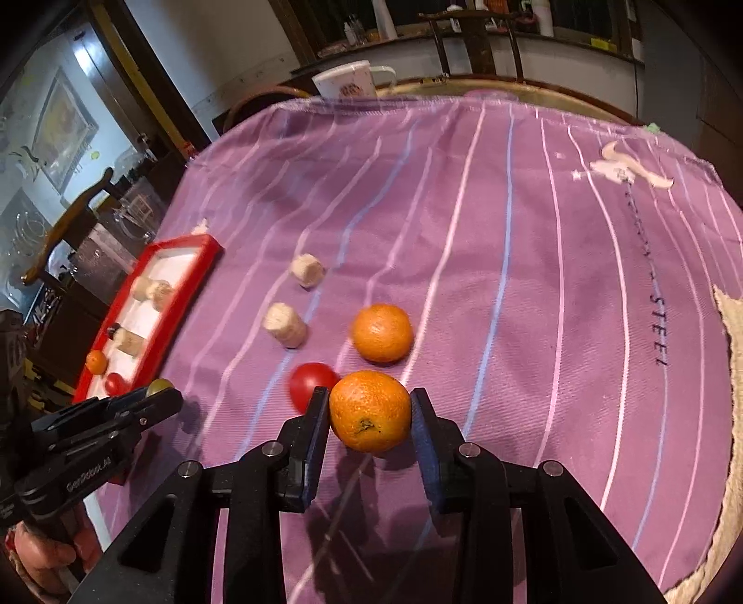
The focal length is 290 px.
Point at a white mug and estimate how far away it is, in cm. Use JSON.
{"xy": [352, 78], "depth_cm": 33.1}
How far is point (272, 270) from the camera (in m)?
0.24
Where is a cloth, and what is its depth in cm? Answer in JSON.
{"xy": [553, 252], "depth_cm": 17.0}
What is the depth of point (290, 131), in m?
0.40
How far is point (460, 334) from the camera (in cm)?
16.2
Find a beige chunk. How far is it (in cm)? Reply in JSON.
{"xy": [282, 321], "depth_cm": 17.7}
